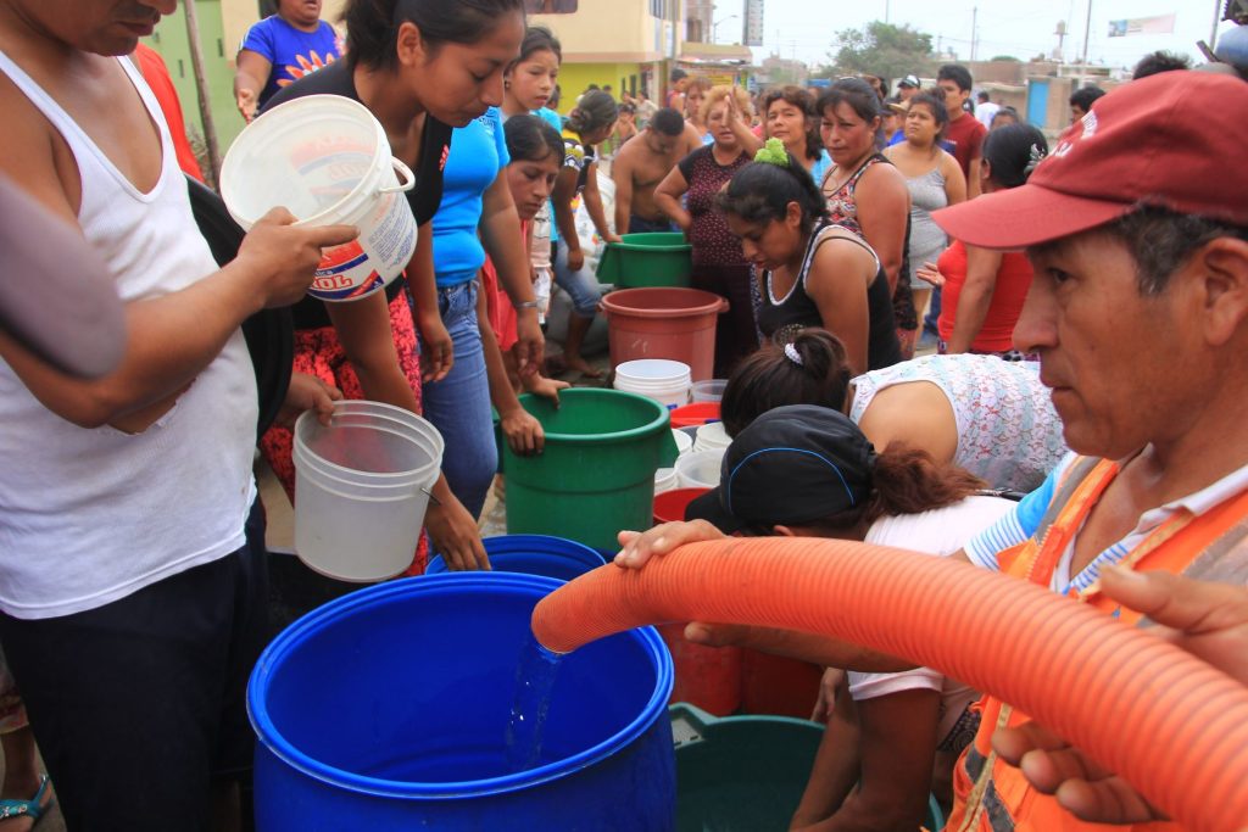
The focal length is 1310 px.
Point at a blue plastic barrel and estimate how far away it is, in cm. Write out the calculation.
Location: (533, 557)
Edge pixels: (429, 559), (602, 557)
Size in the image = sqrt((602 - 429)**2 + (559 - 557)**2) = 173 px
Actual size ~ 46.7 cm
Depth = focal length * actual size / size in the image = 1310 * 46.7 / 173 = 353.6 cm
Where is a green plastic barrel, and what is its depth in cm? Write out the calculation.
Location: (589, 467)
Edge pixels: (508, 532), (661, 405)
Size in the image = sqrt((661 - 508)**2 + (532 - 405)**2) = 199 px
Actual size ~ 60.5 cm
Depth = focal length * actual size / size in the image = 1310 * 60.5 / 199 = 398.3 cm
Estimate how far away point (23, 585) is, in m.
2.394
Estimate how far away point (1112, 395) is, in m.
2.091
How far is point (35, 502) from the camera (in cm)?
237.1
